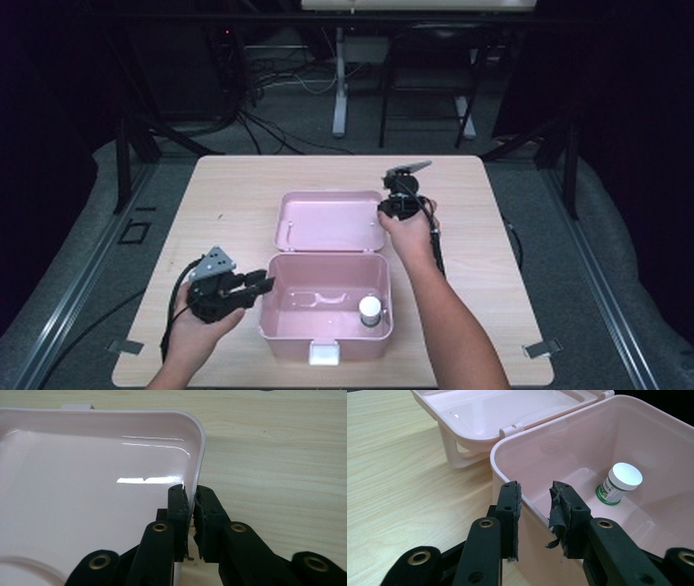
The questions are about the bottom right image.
What distance is there between the green label at 610,491 and point 452,522? Don't use digits. twenty-two centimetres
For my depth test, please say which of point 403,406 and the green label at 610,491 is the farther object. point 403,406
is point 430,466 nearer to camera compared to point 452,522 nope
Camera-to-point 539,539 range? Don't use digits. ten centimetres
